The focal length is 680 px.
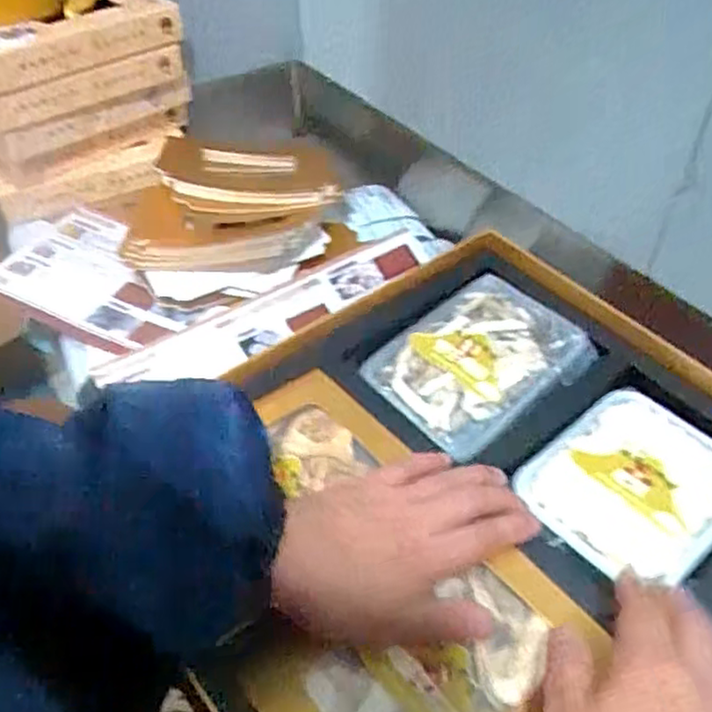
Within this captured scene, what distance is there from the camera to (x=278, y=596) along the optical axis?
336mm

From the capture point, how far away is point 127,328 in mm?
729

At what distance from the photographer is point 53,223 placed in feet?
2.75

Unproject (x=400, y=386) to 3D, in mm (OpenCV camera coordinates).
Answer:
(35, 24, 529)

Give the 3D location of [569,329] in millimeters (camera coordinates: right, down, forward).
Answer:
(175, -22, 559)

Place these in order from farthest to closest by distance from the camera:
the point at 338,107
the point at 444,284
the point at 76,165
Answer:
the point at 338,107 > the point at 76,165 > the point at 444,284

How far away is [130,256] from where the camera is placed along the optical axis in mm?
768

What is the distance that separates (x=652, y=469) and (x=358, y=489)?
0.21 meters

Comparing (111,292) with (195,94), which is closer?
(111,292)

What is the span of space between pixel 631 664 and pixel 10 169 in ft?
2.73

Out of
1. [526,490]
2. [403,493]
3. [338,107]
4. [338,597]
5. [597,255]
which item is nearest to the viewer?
[338,597]

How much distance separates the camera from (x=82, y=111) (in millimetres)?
797

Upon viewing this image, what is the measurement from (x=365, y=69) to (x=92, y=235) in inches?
24.89

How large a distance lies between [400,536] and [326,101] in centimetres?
73.7

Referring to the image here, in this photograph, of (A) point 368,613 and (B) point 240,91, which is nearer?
(A) point 368,613

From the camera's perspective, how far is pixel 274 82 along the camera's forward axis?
91.1 cm

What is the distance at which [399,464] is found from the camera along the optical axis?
1.431 ft

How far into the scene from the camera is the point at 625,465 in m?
0.47

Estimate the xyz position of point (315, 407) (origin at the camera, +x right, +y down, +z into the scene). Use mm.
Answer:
(-29, 37, 488)

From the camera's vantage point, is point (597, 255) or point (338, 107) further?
point (338, 107)

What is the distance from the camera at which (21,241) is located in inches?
32.42

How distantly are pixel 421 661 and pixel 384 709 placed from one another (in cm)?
3.1

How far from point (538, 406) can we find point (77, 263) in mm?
557
